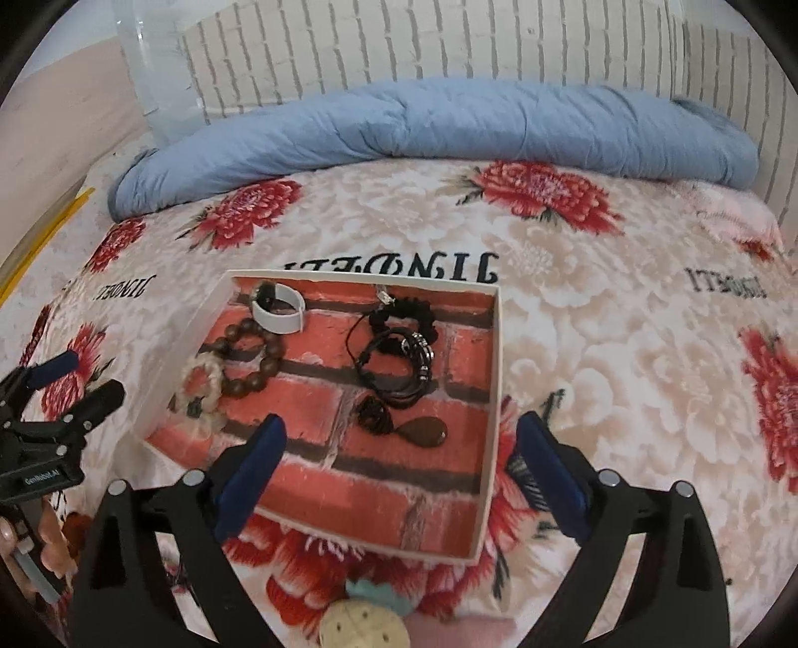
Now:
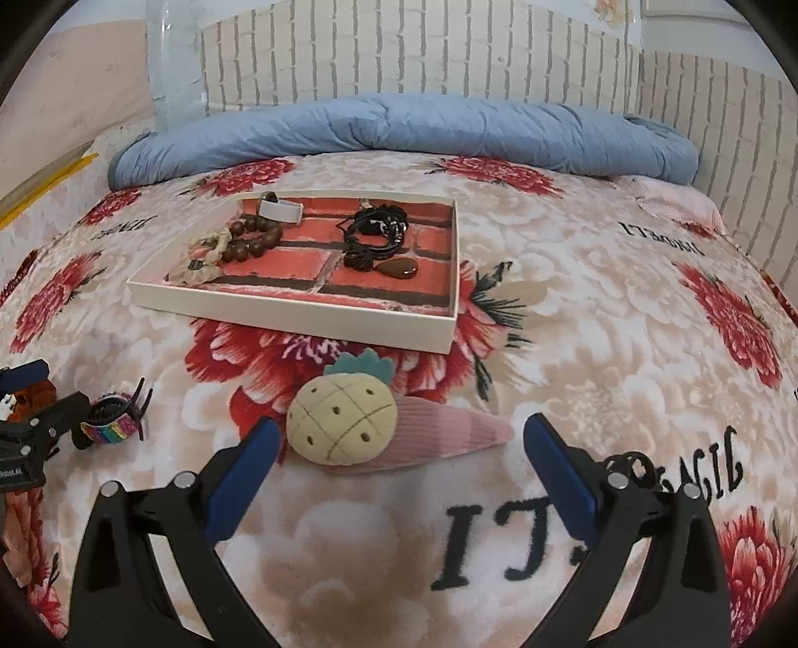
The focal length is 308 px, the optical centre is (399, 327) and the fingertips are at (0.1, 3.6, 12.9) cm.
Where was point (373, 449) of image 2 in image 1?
out of view
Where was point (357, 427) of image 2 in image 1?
out of view
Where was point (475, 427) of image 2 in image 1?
[482, 634]
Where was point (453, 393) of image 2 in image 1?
[469, 594]
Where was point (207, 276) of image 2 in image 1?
[210, 427]
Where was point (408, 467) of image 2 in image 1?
out of view
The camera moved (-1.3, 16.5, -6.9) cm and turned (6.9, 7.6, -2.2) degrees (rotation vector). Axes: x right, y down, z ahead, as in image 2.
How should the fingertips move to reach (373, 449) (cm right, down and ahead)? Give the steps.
In image 1: out of view, so can't triangulate
Estimated depth: about 13.8 cm
Right of the camera: about -1.3 cm
Down from the camera: about 5.8 cm
From the fingertips = (right, down, depth) - fingertips = (-1.3, 5.8, 13.8) - (0.1, 3.6, 12.9) = (-1.4, 2.2, 0.9) cm
Would the fingertips close on that exact spot? no
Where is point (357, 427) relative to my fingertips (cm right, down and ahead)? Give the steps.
In image 1: out of view, so can't triangulate
Estimated depth: about 13.9 cm
Right of the camera: about -2.0 cm
Down from the camera: about 4.7 cm
From the fingertips = (right, down, depth) - fingertips = (-2.0, 4.7, 13.9) - (0.1, 3.6, 12.9) = (-2.1, 1.1, 1.0) cm
Would the fingertips close on that exact spot? maybe
